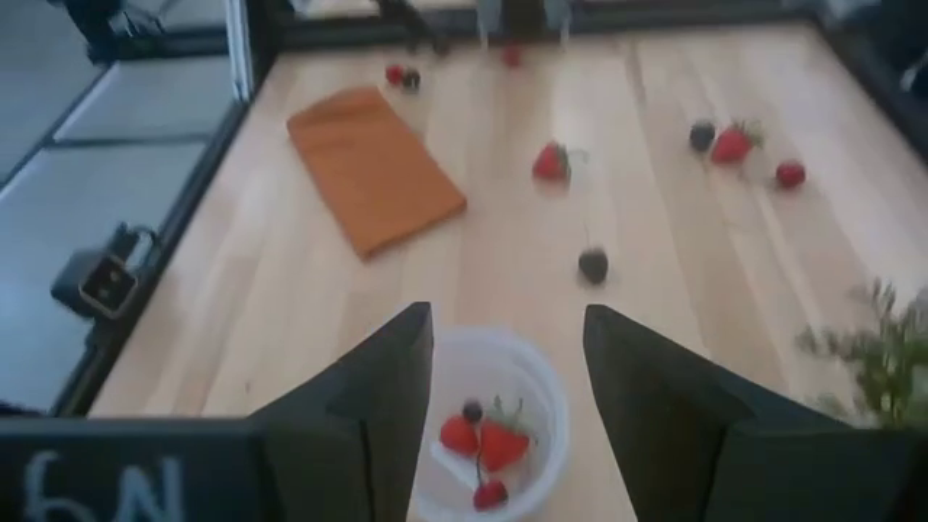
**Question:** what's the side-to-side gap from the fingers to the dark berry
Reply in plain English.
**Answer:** Seen from the wrist camera, the dark berry is offset from the fingertips by 9.4 cm to the right.

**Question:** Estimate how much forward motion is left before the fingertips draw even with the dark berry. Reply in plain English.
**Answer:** Moving straight along its axis, the tool tip reaches the level of the dark berry after 26.2 cm.

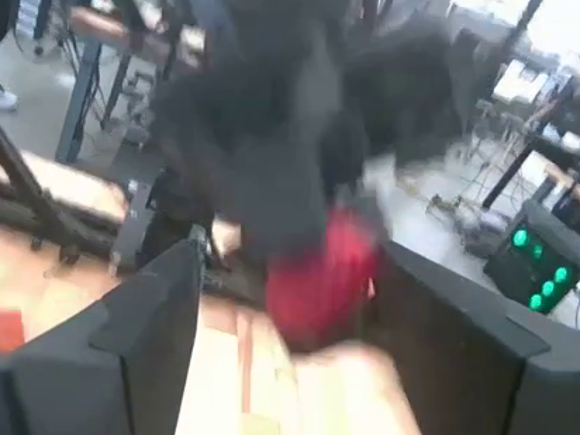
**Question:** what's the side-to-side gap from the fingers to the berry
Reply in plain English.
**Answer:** Seen from the wrist camera, the berry is offset from the fingertips by 1.0 cm to the right.

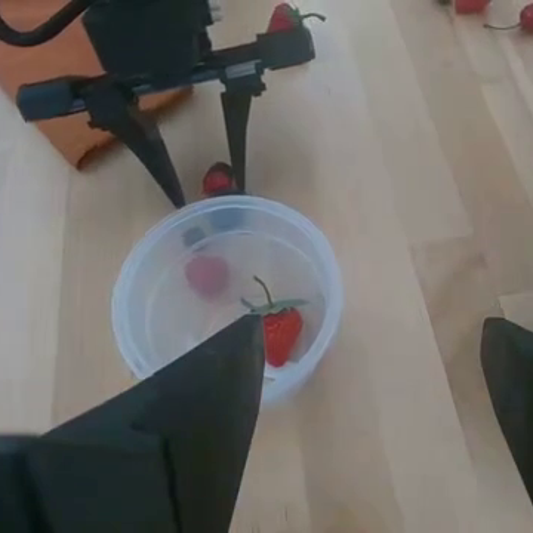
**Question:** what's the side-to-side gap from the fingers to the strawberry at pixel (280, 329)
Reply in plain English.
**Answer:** Seen from the wrist camera, the strawberry at pixel (280, 329) is offset from the fingertips by 4.2 cm to the left.

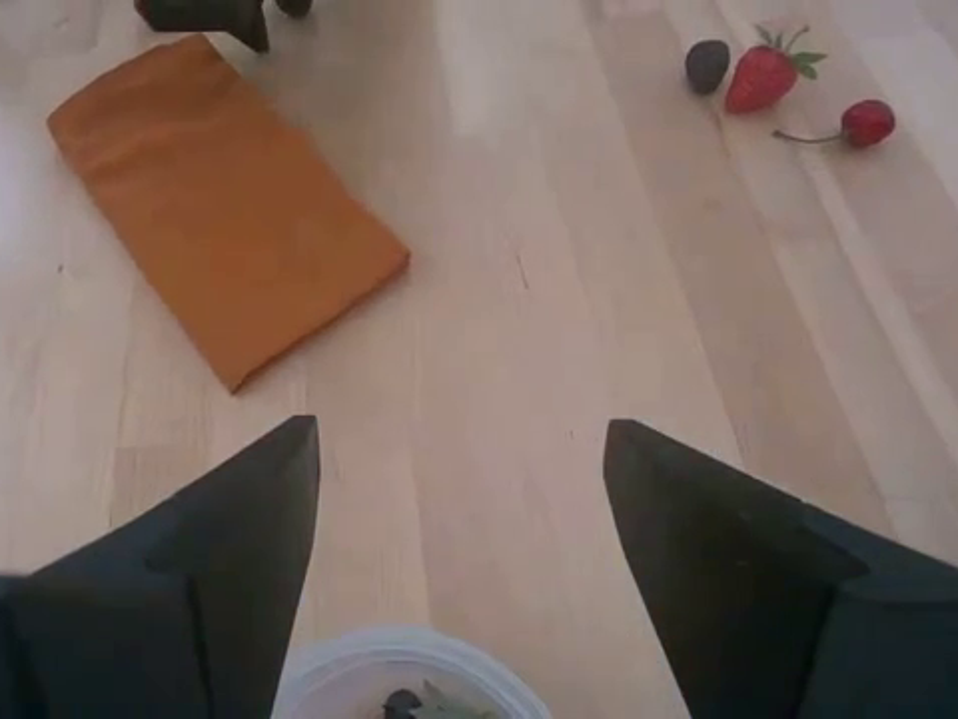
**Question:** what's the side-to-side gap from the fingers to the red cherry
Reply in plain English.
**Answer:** Seen from the wrist camera, the red cherry is offset from the fingertips by 22.8 cm to the right.

